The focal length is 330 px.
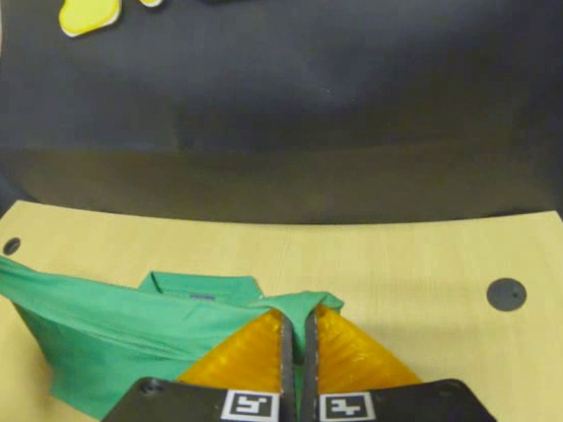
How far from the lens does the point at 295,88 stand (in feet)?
0.916

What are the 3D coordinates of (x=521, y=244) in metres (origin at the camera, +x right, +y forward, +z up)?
(0.346, 0.379, -0.072)

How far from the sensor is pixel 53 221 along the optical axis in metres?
0.571

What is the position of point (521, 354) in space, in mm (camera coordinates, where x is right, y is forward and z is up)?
(266, 263, -205)

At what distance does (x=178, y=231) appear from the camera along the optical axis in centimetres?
51.7

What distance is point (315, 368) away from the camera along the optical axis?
0.094 metres

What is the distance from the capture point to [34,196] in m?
0.582

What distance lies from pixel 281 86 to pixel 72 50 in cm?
27.0

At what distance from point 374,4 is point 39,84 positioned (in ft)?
1.459

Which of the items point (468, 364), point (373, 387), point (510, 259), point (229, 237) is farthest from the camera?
point (229, 237)

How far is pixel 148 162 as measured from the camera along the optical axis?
1.327 ft

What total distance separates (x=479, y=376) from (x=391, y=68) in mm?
375

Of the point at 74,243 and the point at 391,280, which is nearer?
the point at 391,280

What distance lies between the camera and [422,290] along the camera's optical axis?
14.66 inches

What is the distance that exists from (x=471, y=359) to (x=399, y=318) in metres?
0.108

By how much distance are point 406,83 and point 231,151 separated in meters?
0.208

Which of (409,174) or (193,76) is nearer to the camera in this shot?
(193,76)

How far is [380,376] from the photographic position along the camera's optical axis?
0.279 ft

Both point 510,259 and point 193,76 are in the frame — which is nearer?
point 193,76

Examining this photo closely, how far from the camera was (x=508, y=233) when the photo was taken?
40.1cm

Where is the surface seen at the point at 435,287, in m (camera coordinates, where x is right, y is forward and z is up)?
(0.191, 0.371, -0.117)

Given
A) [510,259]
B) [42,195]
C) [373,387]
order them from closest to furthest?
[373,387] → [510,259] → [42,195]

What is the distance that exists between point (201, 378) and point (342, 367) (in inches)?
1.74
